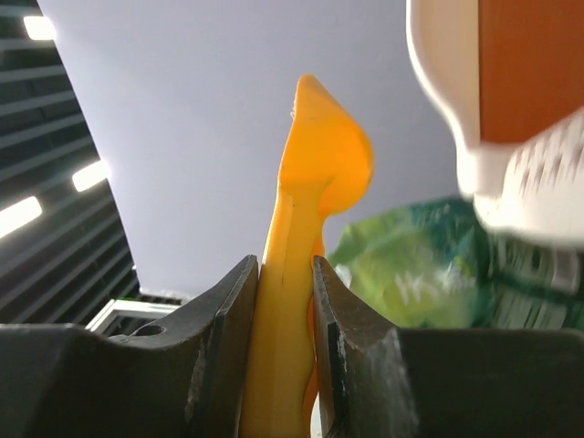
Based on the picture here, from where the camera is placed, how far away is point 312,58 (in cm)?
68.0

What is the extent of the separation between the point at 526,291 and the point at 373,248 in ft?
0.467

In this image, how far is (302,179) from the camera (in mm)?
170

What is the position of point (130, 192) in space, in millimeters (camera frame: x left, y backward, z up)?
(436, -922, 65)

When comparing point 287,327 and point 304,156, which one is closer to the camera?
point 287,327

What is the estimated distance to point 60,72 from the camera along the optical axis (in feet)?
6.803

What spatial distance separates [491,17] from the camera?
0.908ft

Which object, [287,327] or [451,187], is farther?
[451,187]

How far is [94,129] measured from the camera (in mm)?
853

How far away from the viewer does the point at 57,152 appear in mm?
2055

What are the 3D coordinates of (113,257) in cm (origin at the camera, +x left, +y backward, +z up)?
(129.0, -248.4, -28.2)

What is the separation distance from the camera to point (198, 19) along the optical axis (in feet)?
2.250

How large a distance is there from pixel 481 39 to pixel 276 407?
29.8cm

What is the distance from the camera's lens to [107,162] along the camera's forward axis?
894 mm

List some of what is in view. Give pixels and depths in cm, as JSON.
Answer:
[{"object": "green bag", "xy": [411, 265], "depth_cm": 32.9}, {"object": "yellow-orange scoop", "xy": [301, 182], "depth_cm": 16.8}]

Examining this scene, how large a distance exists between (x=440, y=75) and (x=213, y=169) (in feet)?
2.114

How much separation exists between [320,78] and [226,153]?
0.267 metres

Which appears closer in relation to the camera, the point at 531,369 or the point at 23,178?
the point at 531,369
